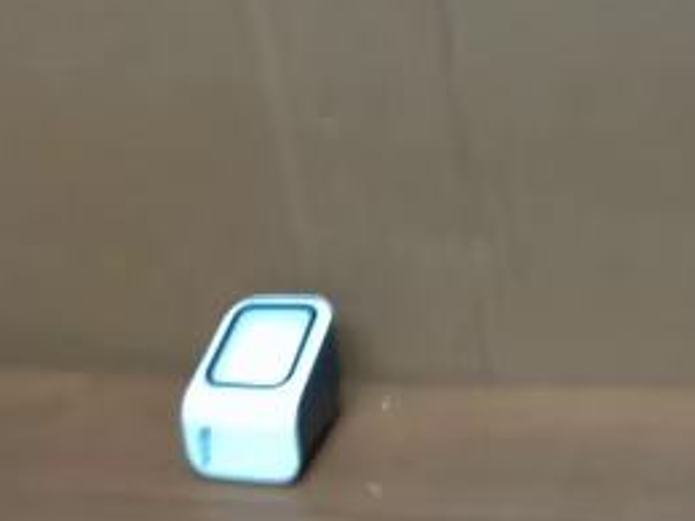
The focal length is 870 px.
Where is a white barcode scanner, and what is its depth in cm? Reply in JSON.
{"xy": [260, 404], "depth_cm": 60.2}
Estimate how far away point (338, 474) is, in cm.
61.2
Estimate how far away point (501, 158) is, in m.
0.62
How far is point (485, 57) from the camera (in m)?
0.59
